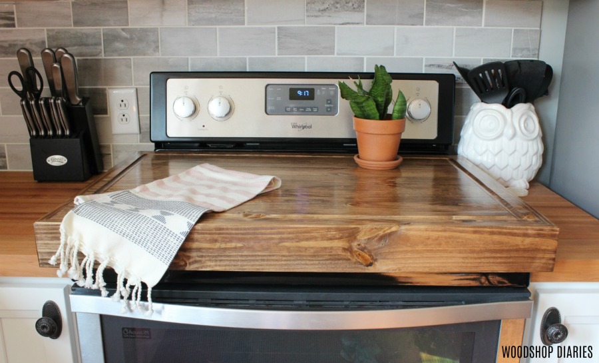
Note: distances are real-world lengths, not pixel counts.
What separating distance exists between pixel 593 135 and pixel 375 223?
2.12 feet

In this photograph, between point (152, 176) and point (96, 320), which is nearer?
point (96, 320)

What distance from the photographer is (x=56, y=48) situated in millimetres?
1256

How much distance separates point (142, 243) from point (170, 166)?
1.34 ft

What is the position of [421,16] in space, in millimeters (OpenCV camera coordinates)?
(307, -414, 1287)

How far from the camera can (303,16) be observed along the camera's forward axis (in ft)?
4.23

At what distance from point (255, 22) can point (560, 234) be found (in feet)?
2.80

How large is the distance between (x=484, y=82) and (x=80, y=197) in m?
0.92

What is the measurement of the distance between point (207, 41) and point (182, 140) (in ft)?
0.88

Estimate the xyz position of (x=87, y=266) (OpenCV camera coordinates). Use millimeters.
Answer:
(-305, 121, 735)

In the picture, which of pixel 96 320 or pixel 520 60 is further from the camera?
pixel 520 60

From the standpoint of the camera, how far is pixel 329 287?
2.58ft

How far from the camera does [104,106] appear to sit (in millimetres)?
1354

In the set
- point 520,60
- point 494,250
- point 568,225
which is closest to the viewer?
point 494,250

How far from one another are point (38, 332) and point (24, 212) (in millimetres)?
290

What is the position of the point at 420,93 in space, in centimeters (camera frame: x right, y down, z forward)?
(29, -21, 124)

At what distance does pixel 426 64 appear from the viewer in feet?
4.31

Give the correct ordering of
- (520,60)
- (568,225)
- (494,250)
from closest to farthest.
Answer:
(494,250) → (568,225) → (520,60)

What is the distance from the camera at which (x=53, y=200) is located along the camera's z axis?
1113 mm

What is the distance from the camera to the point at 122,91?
134cm

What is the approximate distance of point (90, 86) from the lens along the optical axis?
4.40 feet

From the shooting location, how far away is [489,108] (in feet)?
3.84

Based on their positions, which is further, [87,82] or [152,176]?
[87,82]
